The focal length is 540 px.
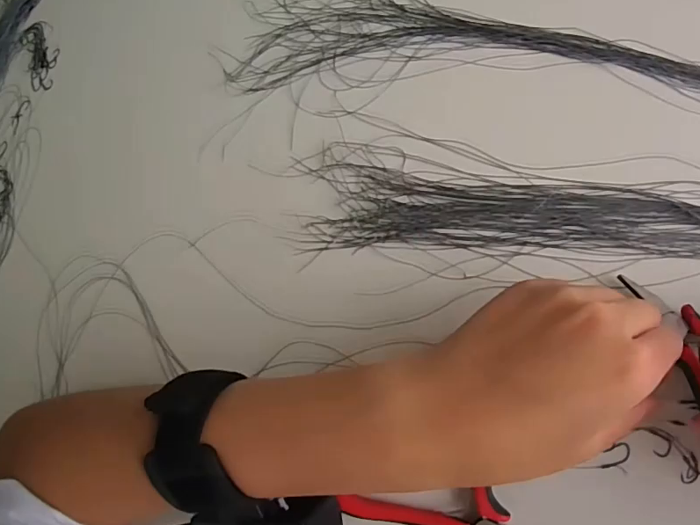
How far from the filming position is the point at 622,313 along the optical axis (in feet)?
0.555

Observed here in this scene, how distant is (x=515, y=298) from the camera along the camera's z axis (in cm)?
19.0

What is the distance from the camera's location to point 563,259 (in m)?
0.241

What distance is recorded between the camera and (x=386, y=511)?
0.227 metres

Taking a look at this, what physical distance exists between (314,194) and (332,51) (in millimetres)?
84

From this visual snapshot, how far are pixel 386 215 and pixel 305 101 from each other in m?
0.082

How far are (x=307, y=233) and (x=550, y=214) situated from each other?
0.121m

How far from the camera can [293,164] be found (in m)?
0.284

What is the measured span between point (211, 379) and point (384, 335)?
0.288ft

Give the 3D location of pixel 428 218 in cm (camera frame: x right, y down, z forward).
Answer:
(3.8, -2.1, 25.9)

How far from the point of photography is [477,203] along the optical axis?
254 millimetres

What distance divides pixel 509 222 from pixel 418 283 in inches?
2.07

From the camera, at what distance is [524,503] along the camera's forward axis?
0.226 meters

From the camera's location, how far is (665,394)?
218mm

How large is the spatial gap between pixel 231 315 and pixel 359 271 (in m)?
0.072

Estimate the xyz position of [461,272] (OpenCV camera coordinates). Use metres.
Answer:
(0.053, 0.005, 0.252)

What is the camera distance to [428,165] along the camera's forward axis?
0.264m

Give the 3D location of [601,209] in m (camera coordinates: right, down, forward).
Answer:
(0.120, -0.025, 0.239)
